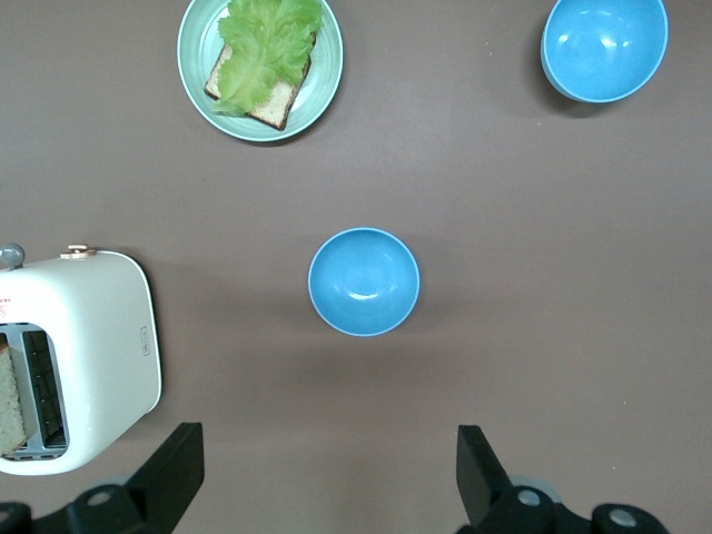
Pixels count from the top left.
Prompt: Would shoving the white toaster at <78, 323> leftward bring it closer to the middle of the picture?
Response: no

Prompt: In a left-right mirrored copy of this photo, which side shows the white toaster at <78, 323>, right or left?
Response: right

